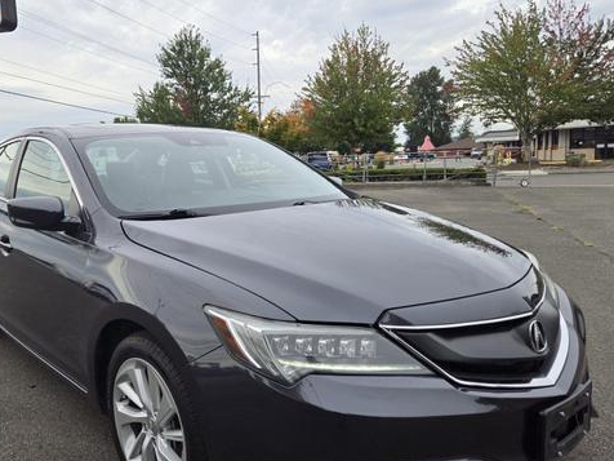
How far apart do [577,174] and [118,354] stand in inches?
1199

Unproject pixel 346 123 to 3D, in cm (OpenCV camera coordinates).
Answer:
(210, -578, 3147)

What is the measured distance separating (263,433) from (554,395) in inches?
37.1

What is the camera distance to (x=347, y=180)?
22.4m

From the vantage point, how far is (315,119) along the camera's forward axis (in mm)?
32591

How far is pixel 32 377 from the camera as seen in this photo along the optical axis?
352 centimetres

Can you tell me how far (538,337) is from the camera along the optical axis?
2010 mm

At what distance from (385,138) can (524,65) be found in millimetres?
11195

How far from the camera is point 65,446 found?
108 inches

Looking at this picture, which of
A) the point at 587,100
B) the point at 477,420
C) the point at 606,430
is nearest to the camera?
the point at 477,420

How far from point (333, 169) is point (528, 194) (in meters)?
9.68

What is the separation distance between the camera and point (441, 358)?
5.92 feet

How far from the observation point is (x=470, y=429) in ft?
5.75

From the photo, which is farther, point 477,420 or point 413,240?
point 413,240

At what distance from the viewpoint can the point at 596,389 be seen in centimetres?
338

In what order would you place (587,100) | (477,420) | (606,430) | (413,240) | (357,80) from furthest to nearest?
(587,100) → (357,80) → (606,430) → (413,240) → (477,420)

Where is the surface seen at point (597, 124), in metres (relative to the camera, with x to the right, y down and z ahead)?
(20.31, -7.41, 41.83)

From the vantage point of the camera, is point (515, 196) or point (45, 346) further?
point (515, 196)

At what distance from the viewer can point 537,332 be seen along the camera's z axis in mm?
2017

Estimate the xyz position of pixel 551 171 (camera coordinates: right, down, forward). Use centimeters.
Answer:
(1410, -344, 3444)

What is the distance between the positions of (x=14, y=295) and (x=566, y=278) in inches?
203

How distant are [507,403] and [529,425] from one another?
0.13m
